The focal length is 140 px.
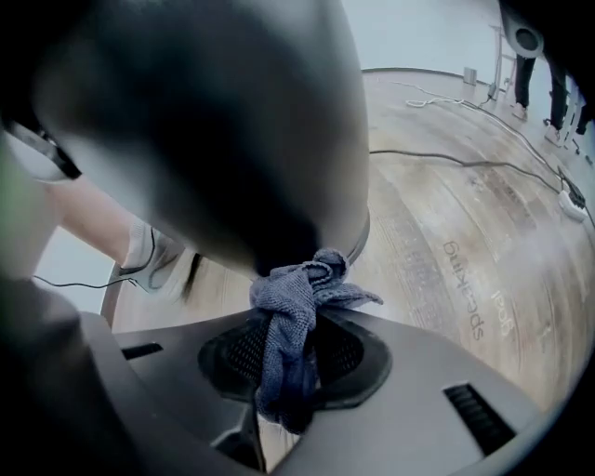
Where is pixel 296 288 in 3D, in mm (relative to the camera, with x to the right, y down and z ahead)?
(0, 34, 87)

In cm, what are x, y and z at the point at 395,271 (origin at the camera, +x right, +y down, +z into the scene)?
(10.9, 4.0, 13.4)

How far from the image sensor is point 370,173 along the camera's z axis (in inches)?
8.63

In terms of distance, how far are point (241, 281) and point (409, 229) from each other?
0.812 feet

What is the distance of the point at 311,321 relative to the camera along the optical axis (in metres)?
0.081

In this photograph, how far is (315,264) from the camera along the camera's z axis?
0.338 feet

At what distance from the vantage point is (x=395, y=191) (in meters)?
0.183

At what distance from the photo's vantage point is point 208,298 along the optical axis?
0.206 meters

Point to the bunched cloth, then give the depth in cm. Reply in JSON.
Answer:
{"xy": [297, 293], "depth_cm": 8.6}

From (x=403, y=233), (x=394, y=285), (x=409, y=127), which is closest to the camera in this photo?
(x=394, y=285)

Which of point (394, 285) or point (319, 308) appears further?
point (394, 285)

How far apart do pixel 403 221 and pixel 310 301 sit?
0.530 feet

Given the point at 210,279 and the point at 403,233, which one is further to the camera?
the point at 210,279

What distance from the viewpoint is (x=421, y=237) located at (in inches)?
5.49

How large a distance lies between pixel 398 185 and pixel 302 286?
8.55 inches

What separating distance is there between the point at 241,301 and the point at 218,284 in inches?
2.42

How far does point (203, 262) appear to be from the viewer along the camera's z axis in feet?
0.846

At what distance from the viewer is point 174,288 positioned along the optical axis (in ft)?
0.695
